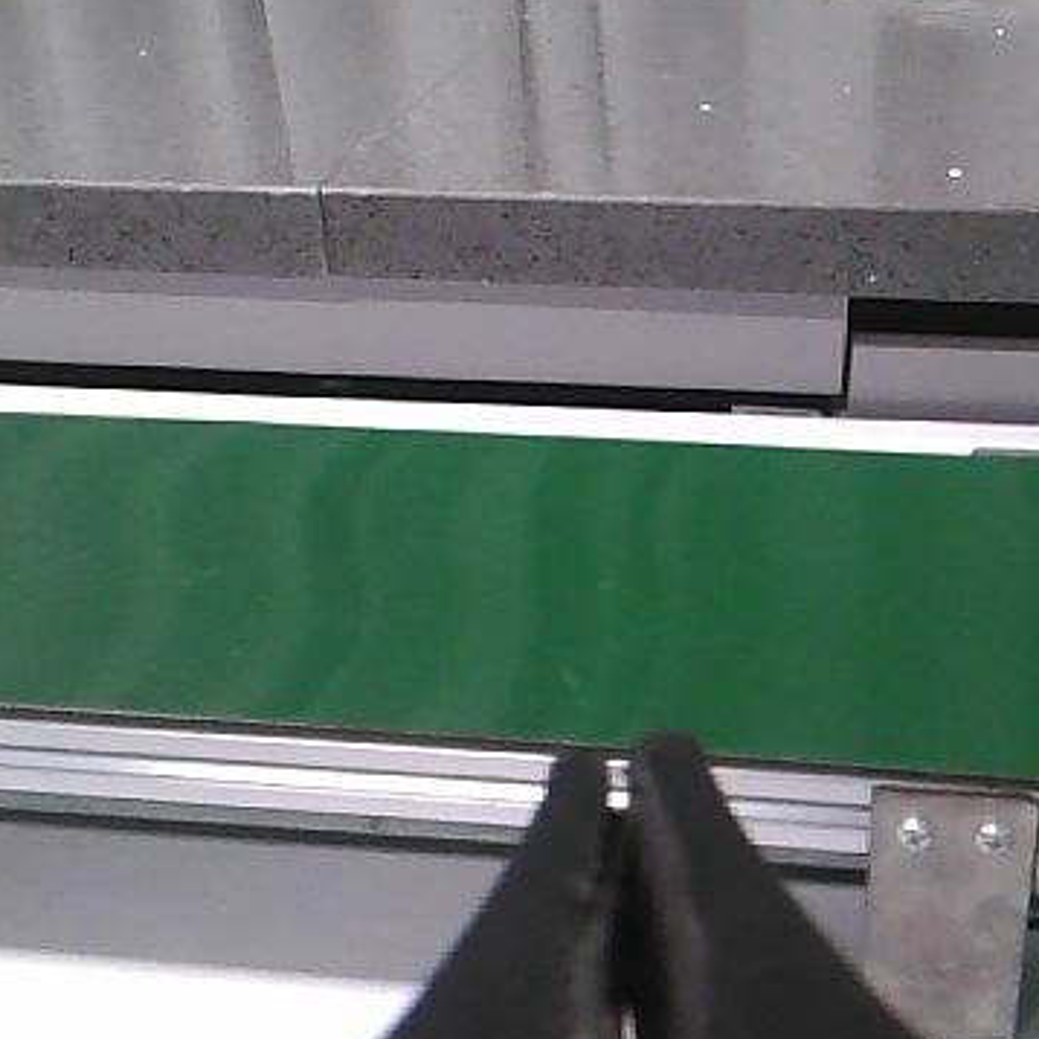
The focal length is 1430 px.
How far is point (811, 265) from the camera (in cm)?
58.3
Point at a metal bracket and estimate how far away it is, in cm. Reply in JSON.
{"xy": [953, 851], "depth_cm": 29.9}
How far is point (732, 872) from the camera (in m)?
0.09
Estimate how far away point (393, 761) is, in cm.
31.3
